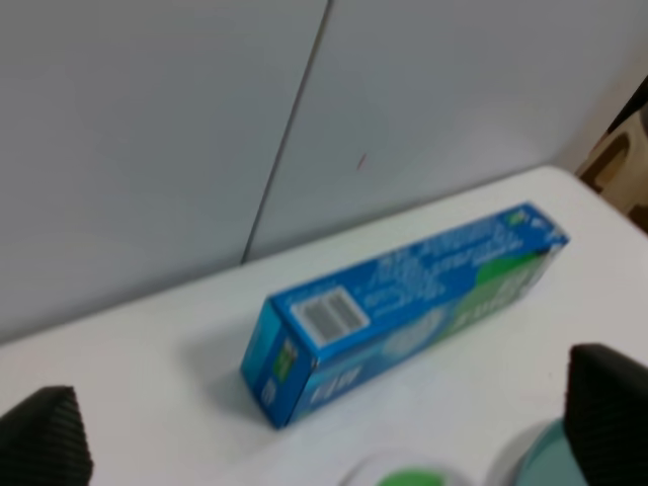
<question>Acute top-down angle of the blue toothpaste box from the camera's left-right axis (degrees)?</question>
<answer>38</answer>
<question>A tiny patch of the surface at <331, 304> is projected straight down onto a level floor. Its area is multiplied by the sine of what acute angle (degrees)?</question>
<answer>89</answer>
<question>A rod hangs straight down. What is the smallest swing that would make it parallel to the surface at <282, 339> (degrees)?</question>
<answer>6</answer>
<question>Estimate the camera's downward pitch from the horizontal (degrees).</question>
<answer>41</answer>
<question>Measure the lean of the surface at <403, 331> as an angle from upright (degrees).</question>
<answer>3</answer>
